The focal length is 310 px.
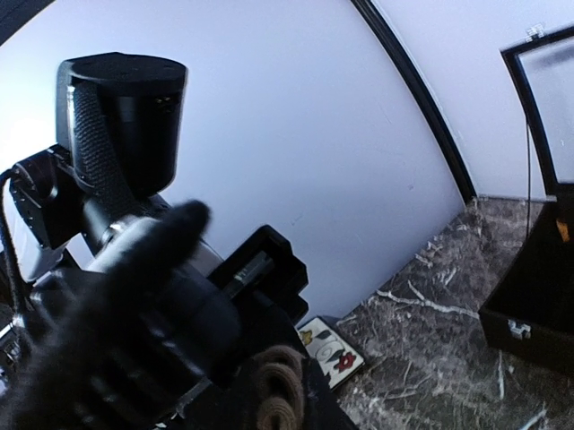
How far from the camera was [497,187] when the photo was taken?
0.602 meters

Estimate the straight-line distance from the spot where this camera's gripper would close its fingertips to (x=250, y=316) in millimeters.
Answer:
25

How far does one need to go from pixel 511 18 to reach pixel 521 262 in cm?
39.0

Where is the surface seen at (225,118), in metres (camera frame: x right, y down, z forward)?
(-0.101, -0.184, 0.559)

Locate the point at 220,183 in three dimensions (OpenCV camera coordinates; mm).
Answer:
(-110, -61, 569)

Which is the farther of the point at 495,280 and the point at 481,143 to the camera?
the point at 481,143

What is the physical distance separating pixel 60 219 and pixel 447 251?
633 millimetres

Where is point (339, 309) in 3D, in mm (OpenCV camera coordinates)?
(135, 209, 654)

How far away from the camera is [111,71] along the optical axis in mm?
107

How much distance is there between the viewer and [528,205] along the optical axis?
1.574 ft

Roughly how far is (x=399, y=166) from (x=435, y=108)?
6.87 inches

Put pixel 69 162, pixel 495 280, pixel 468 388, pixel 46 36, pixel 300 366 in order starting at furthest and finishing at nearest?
1. pixel 46 36
2. pixel 495 280
3. pixel 468 388
4. pixel 69 162
5. pixel 300 366

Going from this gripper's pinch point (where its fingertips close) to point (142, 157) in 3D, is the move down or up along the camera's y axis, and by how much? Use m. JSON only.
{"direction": "up", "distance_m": 0.077}

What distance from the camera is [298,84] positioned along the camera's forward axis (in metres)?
0.585

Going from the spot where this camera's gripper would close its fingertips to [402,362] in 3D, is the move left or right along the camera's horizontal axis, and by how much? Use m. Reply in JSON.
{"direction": "right", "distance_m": 0.187}

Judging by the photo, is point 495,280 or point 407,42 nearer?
point 495,280

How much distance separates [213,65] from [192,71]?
0.136ft

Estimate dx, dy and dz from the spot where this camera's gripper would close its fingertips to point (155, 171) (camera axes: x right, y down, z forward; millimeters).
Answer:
(-57, -72, 39)

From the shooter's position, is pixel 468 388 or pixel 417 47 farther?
pixel 417 47

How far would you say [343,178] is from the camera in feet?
2.057

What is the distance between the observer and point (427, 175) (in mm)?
679

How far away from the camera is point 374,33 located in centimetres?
61.5

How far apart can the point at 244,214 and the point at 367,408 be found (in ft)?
1.319

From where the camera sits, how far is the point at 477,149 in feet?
1.967

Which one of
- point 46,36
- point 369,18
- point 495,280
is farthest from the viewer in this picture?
point 369,18

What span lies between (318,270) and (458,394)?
0.383m

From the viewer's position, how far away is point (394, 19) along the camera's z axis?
22.26 inches
